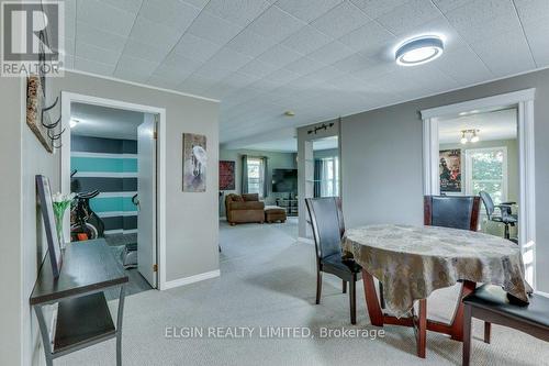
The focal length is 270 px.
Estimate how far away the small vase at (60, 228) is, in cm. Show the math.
Edges: (60, 215), (61, 251)
Actual span ≈ 24.1 cm
Span in the image = √((61 - 60)² + (251 - 215)²) = 36 px
Depth = focal length × actual span / span in the image = 270 × 24.1 / 36 = 180.8 cm
